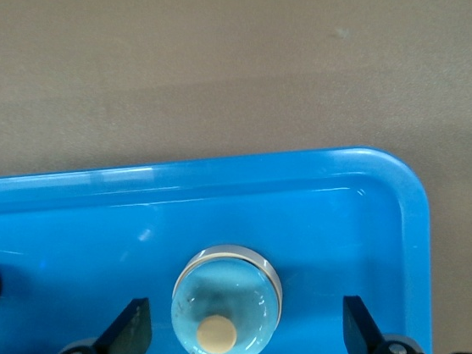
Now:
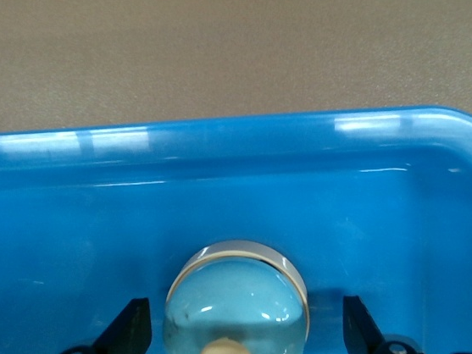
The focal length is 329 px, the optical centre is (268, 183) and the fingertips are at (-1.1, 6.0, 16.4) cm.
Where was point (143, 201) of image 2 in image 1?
[154, 217]
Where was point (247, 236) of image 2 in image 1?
[235, 241]
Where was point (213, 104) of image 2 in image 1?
[204, 142]
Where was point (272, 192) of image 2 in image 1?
[252, 208]
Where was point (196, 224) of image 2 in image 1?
[195, 233]
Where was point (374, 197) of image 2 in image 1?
[328, 210]
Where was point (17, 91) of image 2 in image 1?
[57, 135]
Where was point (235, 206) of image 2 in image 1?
[224, 218]
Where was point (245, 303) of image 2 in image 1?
[231, 291]
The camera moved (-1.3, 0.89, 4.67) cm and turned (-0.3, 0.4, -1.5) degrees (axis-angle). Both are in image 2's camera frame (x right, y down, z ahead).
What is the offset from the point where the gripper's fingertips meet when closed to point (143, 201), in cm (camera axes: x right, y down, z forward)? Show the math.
Same point in image 1: (154, 217)
Lens distortion: small
With the camera's turn undone = (154, 217) rotated by (0.3, -0.4, 1.5) degrees = (151, 212)
Shift in y = 212 - 201 = 11 px
Pixels from centre = 212 - 183 = 29 px
Depth = (focal length · move down - pixels from centre · move ahead) / shift = (329 · 0.89 - 29 · 4.67) / 11 = (292.81 - 135.43) / 11 = 157.38 / 11 = 14.3 cm
Right of the camera = (x - centre x) · depth / focal length = (143 - 268) · 14.3 / 329 = -5.4 cm
Down from the camera = (y - centre y) · depth / focal length = (201 - 183) · 14.3 / 329 = 0.8 cm
Offset = (right, down, depth) - fingertips = (-5.4, 0.8, 14.3) - (-1.1, 6.0, 16.4) = (-4.3, -5.2, -2.1) cm
If I closed now, would that point be between the fingertips? no
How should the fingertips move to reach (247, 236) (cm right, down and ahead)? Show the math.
Same point in image 1: (235, 241)
Lens distortion: small, but the point shifts too little to triangulate reliably
Depth by eye ≈ 15.0 cm
Right of the camera = (x - centre x) · depth / focal length = (247 - 268) · 15.0 / 329 = -1.0 cm
Down from the camera = (y - centre y) · depth / focal length = (236 - 183) · 15.0 / 329 = 2.4 cm
Offset = (right, down, depth) - fingertips = (-1.0, 2.4, 15.0) - (-1.1, 6.0, 16.4) = (0.1, -3.6, -1.4) cm
If I closed now, would that point be between the fingertips? no
